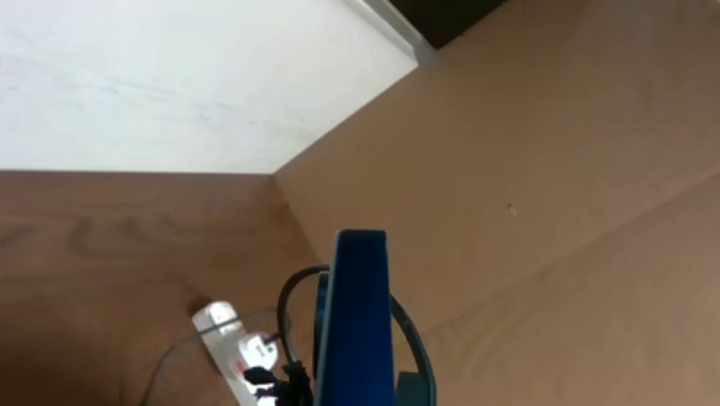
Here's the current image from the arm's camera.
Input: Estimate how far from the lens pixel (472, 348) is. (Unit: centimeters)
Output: 101 centimeters
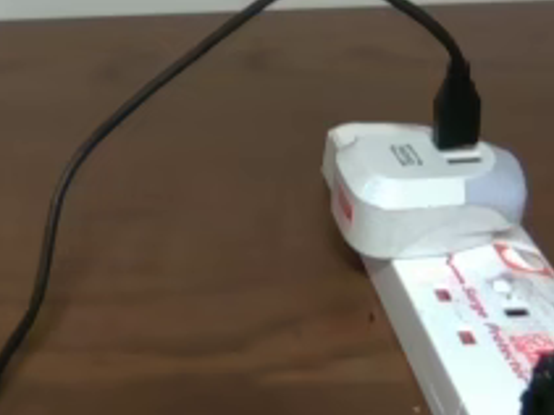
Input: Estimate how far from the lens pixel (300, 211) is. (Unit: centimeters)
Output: 43 centimeters
